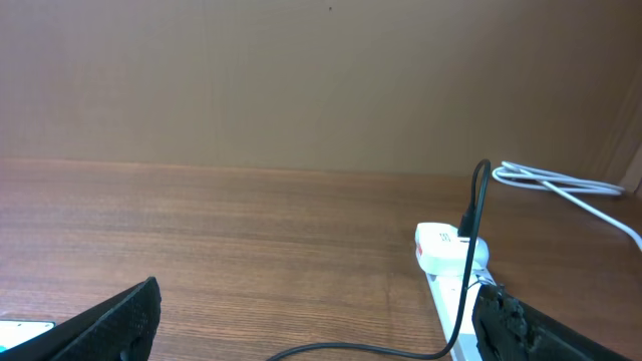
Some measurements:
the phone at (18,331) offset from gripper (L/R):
left 27.3 centimeters
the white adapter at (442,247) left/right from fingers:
right 12.8 centimeters
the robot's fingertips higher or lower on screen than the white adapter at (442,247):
lower
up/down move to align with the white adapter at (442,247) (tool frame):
down 13.2 centimeters
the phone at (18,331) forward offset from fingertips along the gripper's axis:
13.7 centimeters
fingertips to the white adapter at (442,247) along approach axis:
20.6 centimeters
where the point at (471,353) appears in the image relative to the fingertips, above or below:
below
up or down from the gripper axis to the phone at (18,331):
down
